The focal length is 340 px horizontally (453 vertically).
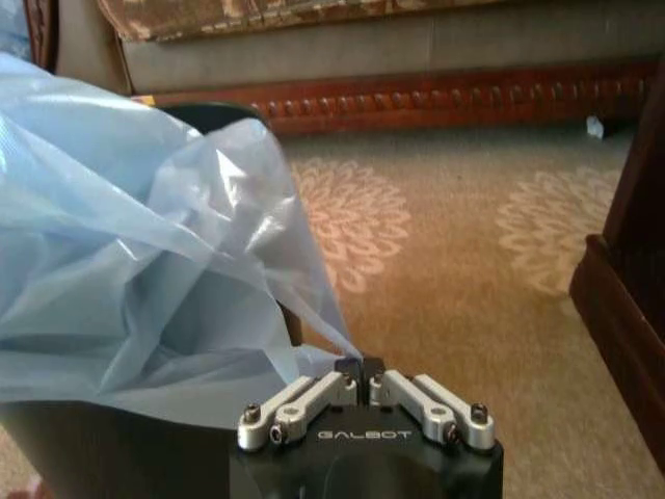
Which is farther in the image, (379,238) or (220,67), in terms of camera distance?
(220,67)

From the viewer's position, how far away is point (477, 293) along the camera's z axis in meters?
0.498

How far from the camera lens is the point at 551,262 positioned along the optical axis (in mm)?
524

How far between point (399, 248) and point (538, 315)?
222 mm

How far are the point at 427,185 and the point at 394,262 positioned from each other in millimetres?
219

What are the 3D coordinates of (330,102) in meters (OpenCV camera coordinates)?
(-0.011, -0.248, 0.731)

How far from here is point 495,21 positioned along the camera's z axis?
0.643m

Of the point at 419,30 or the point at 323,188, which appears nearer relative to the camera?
the point at 419,30

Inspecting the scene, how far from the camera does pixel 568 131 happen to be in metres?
0.813

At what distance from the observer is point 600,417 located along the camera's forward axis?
36.1cm

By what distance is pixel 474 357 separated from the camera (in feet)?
1.405

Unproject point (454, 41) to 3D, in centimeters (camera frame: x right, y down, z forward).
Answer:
(23.5, -31.8, 66.6)

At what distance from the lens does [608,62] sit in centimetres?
65.7

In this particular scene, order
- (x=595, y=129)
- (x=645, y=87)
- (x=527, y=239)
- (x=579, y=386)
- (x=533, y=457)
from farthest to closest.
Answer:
(x=595, y=129) → (x=645, y=87) → (x=527, y=239) → (x=579, y=386) → (x=533, y=457)

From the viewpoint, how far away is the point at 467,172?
0.739m

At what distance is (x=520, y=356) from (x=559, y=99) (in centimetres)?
47.9

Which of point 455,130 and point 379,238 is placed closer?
point 379,238

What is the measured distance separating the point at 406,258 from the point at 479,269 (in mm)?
115

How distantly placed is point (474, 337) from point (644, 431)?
6.92 inches

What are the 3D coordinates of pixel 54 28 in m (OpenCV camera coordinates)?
(-0.610, -0.368, 0.728)

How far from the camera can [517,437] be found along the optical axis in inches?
14.05

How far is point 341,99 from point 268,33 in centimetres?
17.9

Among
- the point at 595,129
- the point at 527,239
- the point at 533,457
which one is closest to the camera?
the point at 533,457
